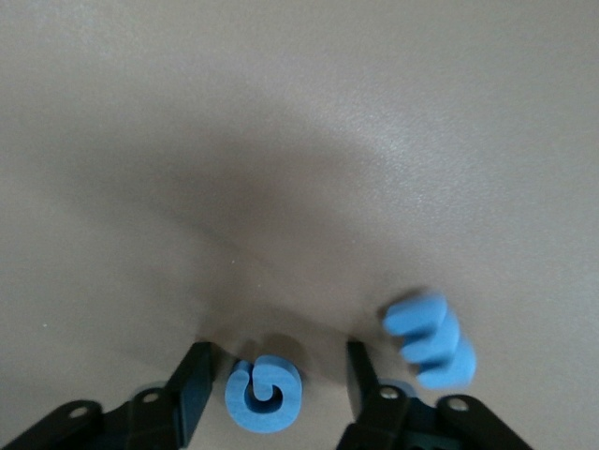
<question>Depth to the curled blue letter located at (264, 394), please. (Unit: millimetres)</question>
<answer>146 millimetres</answer>
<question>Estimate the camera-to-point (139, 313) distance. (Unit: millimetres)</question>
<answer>148 millimetres</answer>
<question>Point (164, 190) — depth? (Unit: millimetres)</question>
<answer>139 millimetres</answer>
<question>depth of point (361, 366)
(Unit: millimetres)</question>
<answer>133 millimetres</answer>
